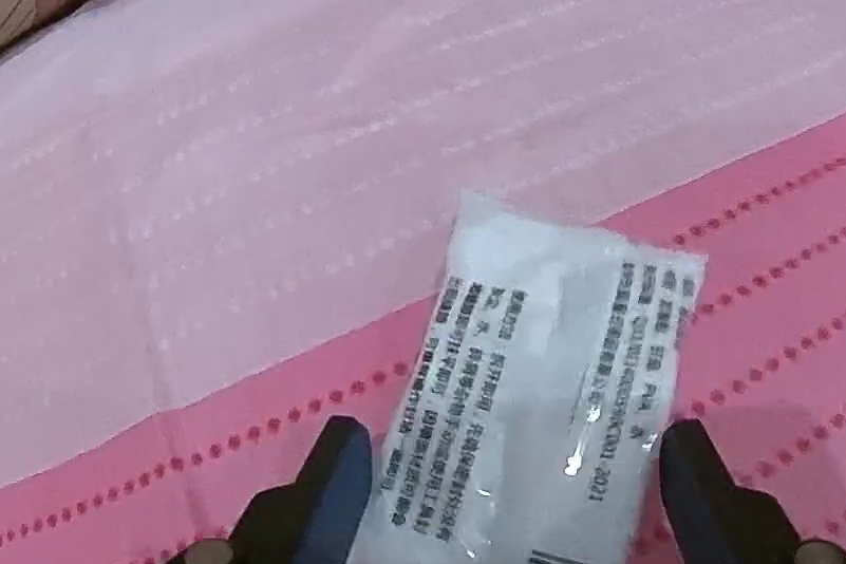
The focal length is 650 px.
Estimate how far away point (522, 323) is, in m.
0.129
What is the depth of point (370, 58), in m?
0.199
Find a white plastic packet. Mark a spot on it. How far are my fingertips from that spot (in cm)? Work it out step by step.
Where the fingertips would meet: pixel (511, 422), depth ≈ 13.1 cm
White plastic packet: pixel (491, 549), depth ≈ 10.8 cm
Forward = object depth - fingertip depth = 10.8 - 13.1 = -2.3 cm
Right of the fingertips ≈ -0.3 cm
Down from the fingertips ≈ 1.8 cm
Distance = sqrt(forward^2 + right^2 + down^2) = sqrt((-2.3)^2 + (-0.3)^2 + 1.8^2) = 2.9 cm
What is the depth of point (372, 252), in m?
0.161
